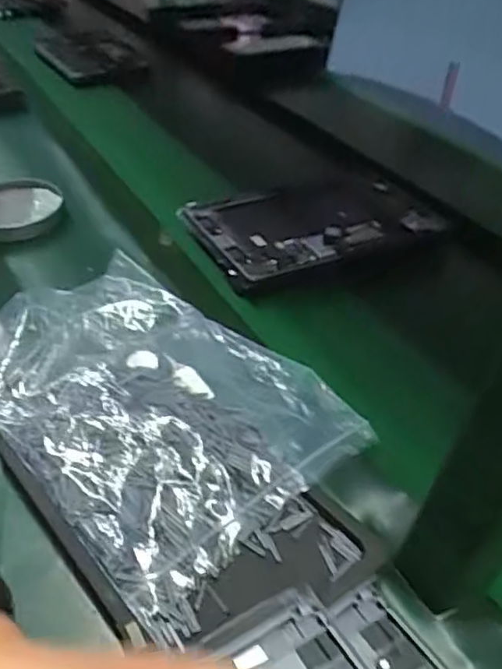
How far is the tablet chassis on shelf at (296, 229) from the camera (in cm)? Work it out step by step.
Endpoints: (204, 251), (433, 212)
Real size ≈ 25.8 cm
Apparent size = sqrt((433 - 204)^2 + (251 - 212)^2) = 232 px
Focal length ≈ 570 px
Distance = focal length * real size / apparent size = 570 * 25.8 / 232 = 63.4 cm
